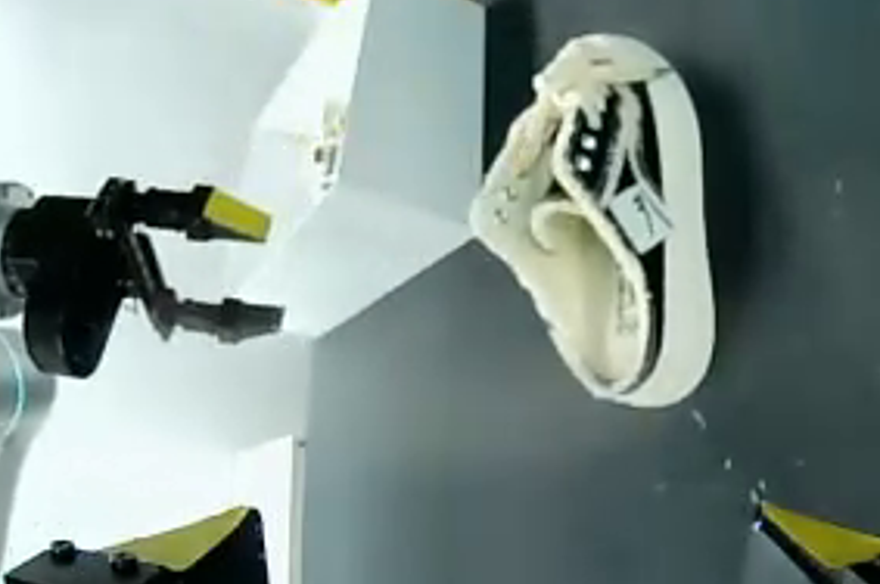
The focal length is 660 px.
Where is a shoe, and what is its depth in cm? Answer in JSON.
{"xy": [607, 222], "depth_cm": 33.7}
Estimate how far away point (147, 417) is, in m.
1.35
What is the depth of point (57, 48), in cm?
141.5
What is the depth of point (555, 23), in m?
0.57
